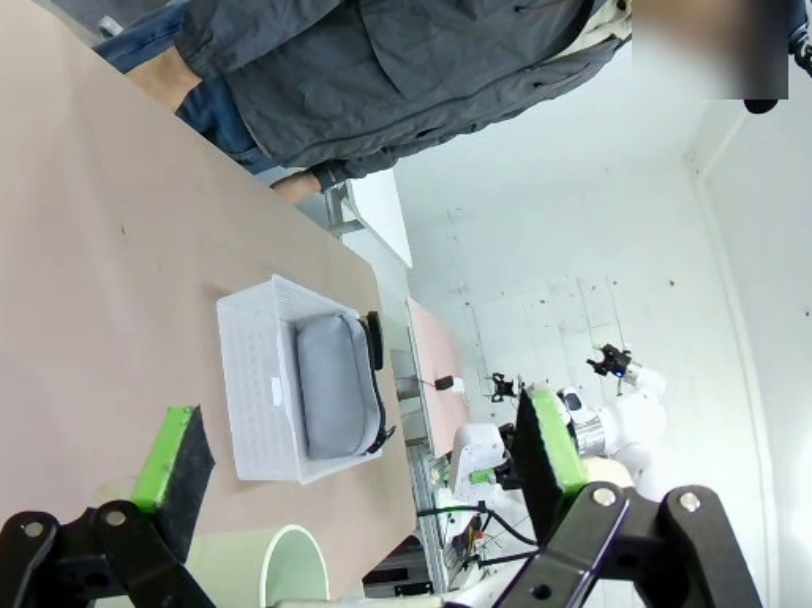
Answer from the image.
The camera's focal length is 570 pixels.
**Question:** What distance separates the grey pouch from the camera (cm)?
**Answer:** It's 71 centimeters away.

**Question:** Length of the grey pouch (cm)?
**Answer:** Around 19 centimeters, longest side.

**Question:** Does the grey pouch measure less than 6 centimeters from side to side?
**Answer:** Nope

